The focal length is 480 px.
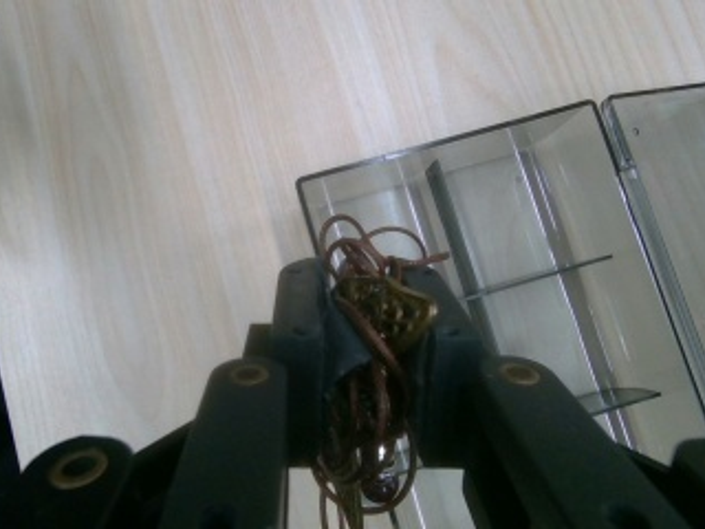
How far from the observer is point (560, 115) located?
0.655 feet

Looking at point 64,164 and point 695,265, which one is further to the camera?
point 695,265

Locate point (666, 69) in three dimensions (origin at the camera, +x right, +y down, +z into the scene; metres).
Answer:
(0.152, -0.095, 0.246)

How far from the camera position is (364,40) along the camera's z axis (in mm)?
236

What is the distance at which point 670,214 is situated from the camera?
24.0cm

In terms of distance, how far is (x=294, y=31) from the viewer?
23.4cm

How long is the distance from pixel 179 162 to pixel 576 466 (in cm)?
21.2

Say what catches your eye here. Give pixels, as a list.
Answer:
- clear compartment box [549, 276]
- tangled brown cord necklace [375, 303]

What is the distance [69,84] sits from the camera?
22.2 cm

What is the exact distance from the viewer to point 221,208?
22.2cm

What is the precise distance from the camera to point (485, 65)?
0.239m

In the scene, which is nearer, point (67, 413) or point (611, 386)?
point (67, 413)

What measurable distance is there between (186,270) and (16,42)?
0.472 feet

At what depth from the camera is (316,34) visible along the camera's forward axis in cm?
23.5

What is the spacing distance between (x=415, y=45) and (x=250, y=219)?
4.64 inches

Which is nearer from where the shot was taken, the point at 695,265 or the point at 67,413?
the point at 67,413

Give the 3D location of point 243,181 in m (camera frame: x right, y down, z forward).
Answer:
(-0.052, -0.039, 0.224)

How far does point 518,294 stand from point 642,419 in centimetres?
7.7
